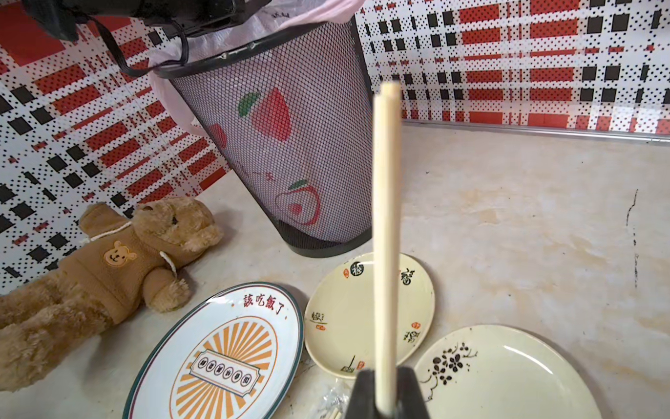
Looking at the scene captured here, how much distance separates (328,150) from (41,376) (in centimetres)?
38.9

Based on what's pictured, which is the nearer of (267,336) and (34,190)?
(267,336)

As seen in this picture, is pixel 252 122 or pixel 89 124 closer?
pixel 252 122

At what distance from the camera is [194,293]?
52.8 cm

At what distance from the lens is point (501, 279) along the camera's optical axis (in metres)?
0.353

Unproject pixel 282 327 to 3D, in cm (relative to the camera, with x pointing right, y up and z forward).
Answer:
(-5.8, -13.0, 40.2)

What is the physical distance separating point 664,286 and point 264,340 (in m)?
0.430

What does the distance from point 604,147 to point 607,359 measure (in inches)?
13.08

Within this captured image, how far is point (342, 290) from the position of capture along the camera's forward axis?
415 mm

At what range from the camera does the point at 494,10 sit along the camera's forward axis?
19.72 inches

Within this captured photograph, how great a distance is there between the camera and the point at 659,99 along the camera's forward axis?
40.7cm

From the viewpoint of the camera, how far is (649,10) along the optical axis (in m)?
0.367

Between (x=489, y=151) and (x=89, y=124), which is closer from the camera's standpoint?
(x=489, y=151)

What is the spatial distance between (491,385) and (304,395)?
0.183 m

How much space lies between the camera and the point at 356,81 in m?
0.387

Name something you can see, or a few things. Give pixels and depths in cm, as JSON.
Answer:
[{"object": "teddy bear", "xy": [77, 283], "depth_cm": 49.9}, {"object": "wastebasket", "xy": [285, 125], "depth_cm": 35.6}, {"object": "disposable chopsticks", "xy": [387, 247], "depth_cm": 7.8}, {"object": "flowered plate", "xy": [509, 410], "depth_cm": 25.8}]

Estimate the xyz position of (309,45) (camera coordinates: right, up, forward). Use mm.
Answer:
(-22, 145, 320)

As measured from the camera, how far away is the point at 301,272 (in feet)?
1.572
